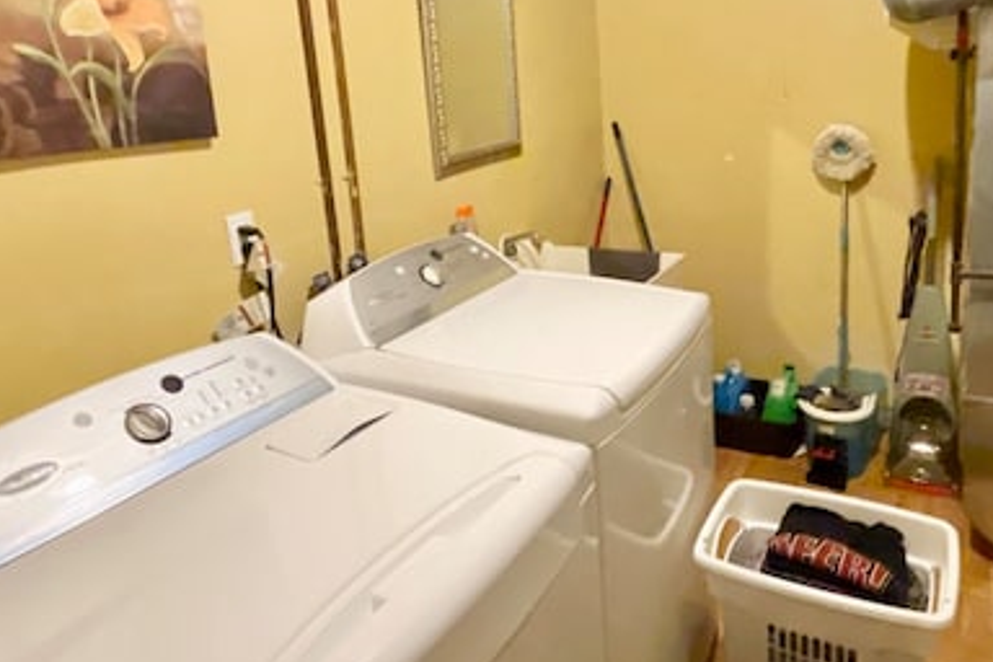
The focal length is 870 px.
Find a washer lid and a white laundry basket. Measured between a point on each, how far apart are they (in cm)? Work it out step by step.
Washer lid: pixel (565, 332), depth ≈ 138.1 cm
White laundry basket: pixel (826, 642), depth ≈ 133.4 cm
Offset across the image ≈ 61.9 cm
Depth offset = 138.1 - 133.4 = 4.7 cm
Total distance = √(offset across the image² + depth offset²) = √(61.9² + 4.7²) = 62.1 cm
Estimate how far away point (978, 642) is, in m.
1.653
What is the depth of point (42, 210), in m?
1.247
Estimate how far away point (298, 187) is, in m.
1.632
